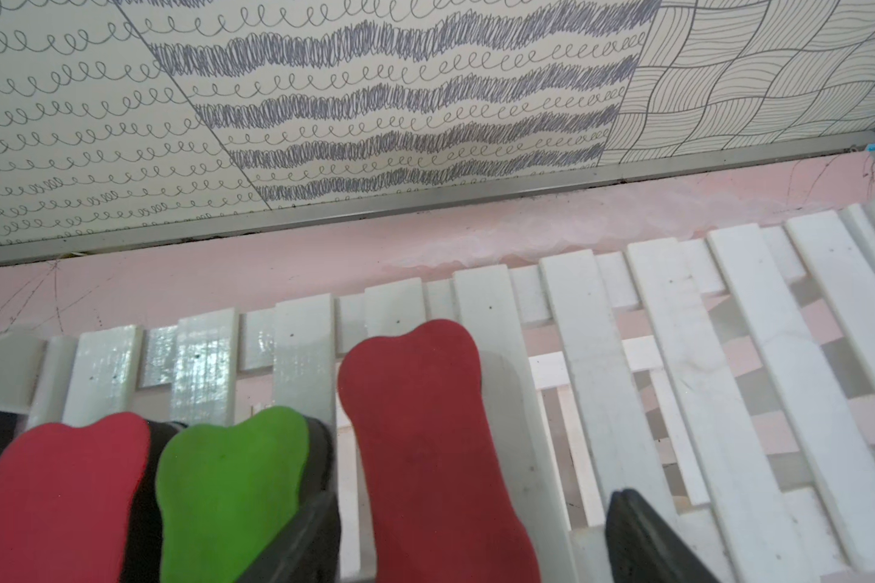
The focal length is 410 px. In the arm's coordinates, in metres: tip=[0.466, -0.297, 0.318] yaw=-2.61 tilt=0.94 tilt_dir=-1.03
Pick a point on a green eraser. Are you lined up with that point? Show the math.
Green eraser: at (225, 516)
Going straight down, the gripper lands at: (473, 514)
Error right in the picture ≈ -0.058 m
Error up in the picture ≈ -0.001 m
Picture right, in the arm's axes = (cos(yaw), sin(yaw)) = (cos(-2.61), sin(-2.61)) = (-0.862, -0.507)
Picture up, in the arm's axes = (-sin(yaw), cos(yaw)) = (0.507, -0.862)
Move = error right * picture right + error up * picture up = -0.058 * (-0.862, -0.507) + (-0.001) * (0.507, -0.862) = (0.049, 0.030) m
Goal = tip + move = (0.466, -0.297) + (0.049, 0.030) = (0.515, -0.267) m
Length of the move = sqrt(0.049^2 + 0.030^2) = 0.057 m
Lined up (within 0.02 m)? 0.057 >= 0.02, so no
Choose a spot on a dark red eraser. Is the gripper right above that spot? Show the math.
Dark red eraser: at (441, 478)
Going straight down, the gripper lands at: (473, 514)
Error right in the picture ≈ -0.008 m
Error up in the picture ≈ 0.007 m
Picture right, in the arm's axes = (cos(yaw), sin(yaw)) = (cos(-2.61), sin(-2.61)) = (-0.862, -0.507)
Picture up, in the arm's axes = (-sin(yaw), cos(yaw)) = (0.507, -0.862)
Move = error right * picture right + error up * picture up = -0.008 * (-0.862, -0.507) + 0.007 * (0.507, -0.862) = (0.010, -0.002) m
Goal = tip + move = (0.466, -0.297) + (0.010, -0.002) = (0.476, -0.299) m
Length of the move = sqrt(0.010^2 + (-0.002)^2) = 0.010 m
Lined up (within 0.02 m)? 0.010 < 0.02, so yes
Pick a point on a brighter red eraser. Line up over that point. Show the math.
Brighter red eraser: at (49, 541)
Going straight down, the gripper lands at: (473, 514)
Error right in the picture ≈ -0.098 m
Error up in the picture ≈ -0.005 m
Picture right, in the arm's axes = (cos(yaw), sin(yaw)) = (cos(-2.61), sin(-2.61)) = (-0.862, -0.507)
Picture up, in the arm's axes = (-sin(yaw), cos(yaw)) = (0.507, -0.862)
Move = error right * picture right + error up * picture up = -0.098 * (-0.862, -0.507) + (-0.005) * (0.507, -0.862) = (0.082, 0.054) m
Goal = tip + move = (0.466, -0.297) + (0.082, 0.054) = (0.548, -0.243) m
Length of the move = sqrt(0.082^2 + 0.054^2) = 0.098 m
Lined up before the move (within 0.02 m)? 0.098 >= 0.02, so no
